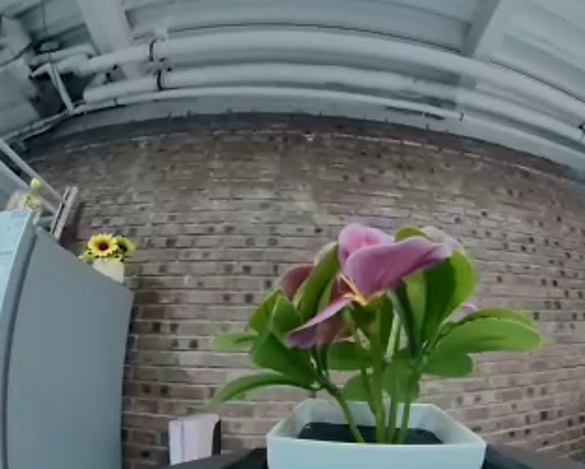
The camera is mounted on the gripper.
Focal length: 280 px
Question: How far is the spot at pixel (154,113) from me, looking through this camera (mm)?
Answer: 1682 millimeters

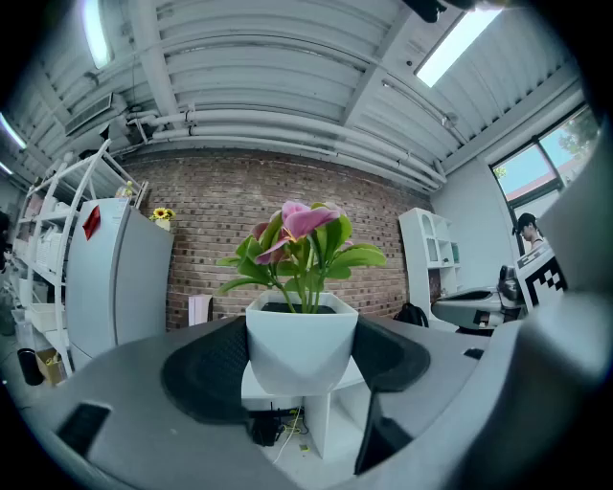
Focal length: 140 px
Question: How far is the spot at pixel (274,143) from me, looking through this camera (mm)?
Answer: 1274 millimeters

